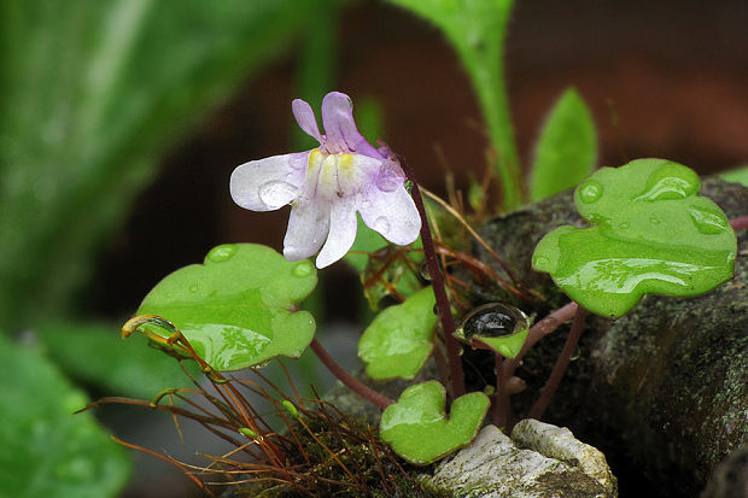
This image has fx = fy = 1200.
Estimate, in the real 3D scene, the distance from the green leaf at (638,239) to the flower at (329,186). 1.8 cm
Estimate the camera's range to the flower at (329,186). 6.8 cm
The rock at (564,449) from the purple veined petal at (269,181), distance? 2.3 cm
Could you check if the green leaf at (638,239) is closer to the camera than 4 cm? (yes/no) No
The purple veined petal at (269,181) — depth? 6.9 cm
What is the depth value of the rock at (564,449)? 6.8 cm
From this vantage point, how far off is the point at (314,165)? 6.8 cm
